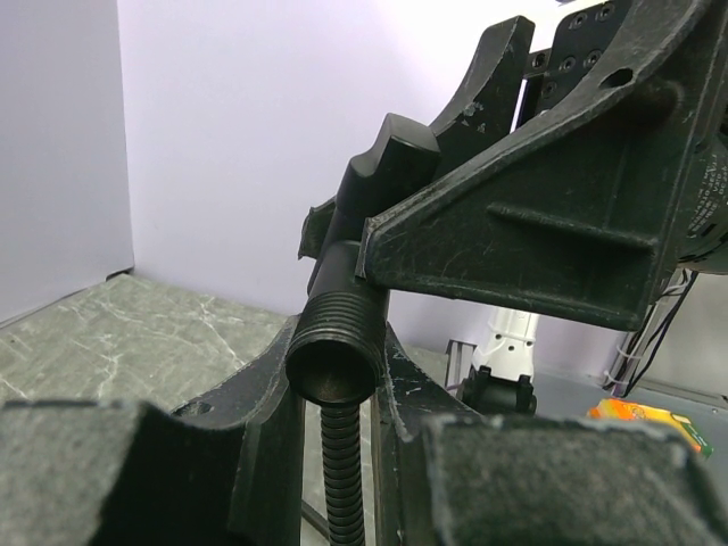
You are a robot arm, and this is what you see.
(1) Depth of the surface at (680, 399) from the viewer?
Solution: 0.807m.
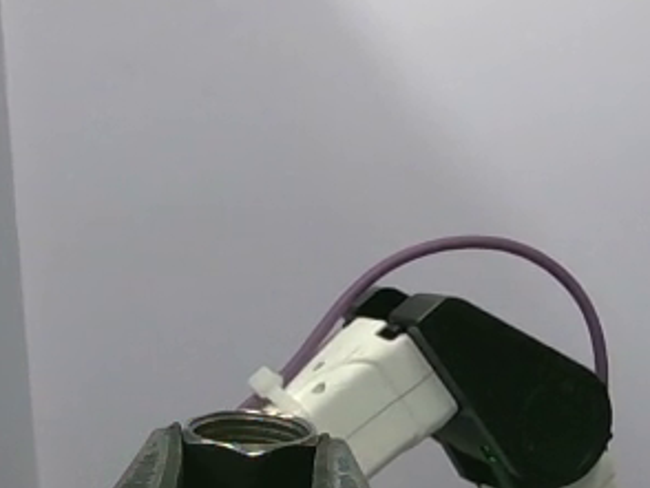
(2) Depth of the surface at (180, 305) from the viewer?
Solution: 0.975m.
